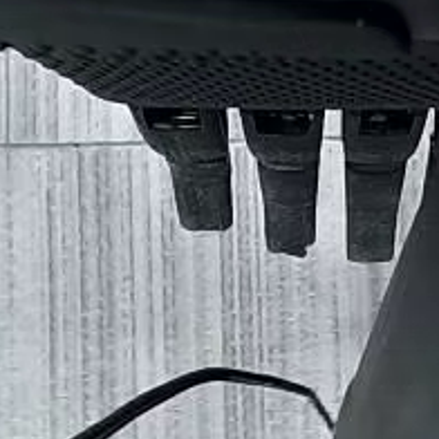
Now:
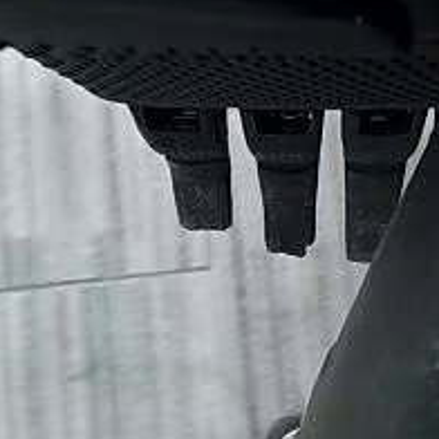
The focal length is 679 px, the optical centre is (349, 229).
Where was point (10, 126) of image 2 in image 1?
out of view
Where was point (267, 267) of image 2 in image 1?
hidden
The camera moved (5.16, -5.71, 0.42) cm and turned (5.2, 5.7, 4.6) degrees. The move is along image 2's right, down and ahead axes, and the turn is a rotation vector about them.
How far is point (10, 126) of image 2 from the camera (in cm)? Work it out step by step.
In image 1: out of view, so can't triangulate
Depth: about 58.4 cm
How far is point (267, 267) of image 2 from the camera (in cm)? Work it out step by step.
In image 1: hidden, so can't triangulate
Depth: about 57.2 cm
